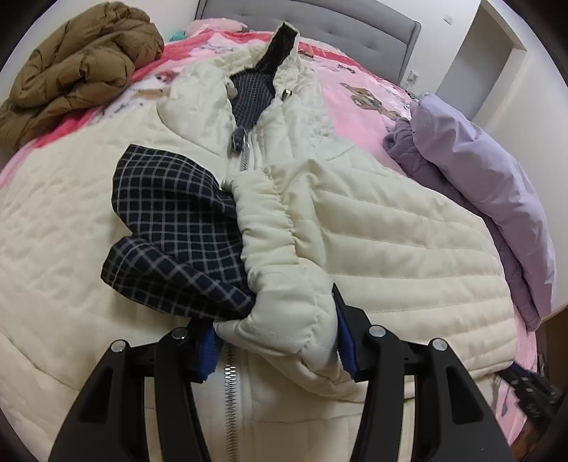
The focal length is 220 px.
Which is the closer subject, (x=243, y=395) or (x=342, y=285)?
(x=243, y=395)

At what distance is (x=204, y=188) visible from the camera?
0.100m

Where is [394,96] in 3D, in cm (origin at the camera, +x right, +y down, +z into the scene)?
(51.5, -64.5, 73.4)

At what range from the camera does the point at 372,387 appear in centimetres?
5.0

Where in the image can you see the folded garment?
(490,185)

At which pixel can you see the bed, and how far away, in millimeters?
(359, 103), 455 millimeters

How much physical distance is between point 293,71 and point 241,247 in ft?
1.107

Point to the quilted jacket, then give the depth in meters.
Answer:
(373,231), 0.131 meters

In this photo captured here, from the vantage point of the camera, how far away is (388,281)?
127 mm

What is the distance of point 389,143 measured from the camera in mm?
327

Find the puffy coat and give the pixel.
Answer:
[82, 68]

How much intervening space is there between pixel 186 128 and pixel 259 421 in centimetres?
21.2

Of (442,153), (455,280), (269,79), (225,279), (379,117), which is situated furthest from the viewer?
(379,117)

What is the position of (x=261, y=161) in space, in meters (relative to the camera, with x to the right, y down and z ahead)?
(-0.015, -0.061, 0.167)

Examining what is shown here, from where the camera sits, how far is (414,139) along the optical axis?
9.69 inches

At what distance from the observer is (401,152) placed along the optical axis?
30.3 cm

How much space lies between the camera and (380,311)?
0.388ft

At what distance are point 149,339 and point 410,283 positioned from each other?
164mm

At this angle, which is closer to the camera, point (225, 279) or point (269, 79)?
point (225, 279)

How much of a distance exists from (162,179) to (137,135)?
0.335ft

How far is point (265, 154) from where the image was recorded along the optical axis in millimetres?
171
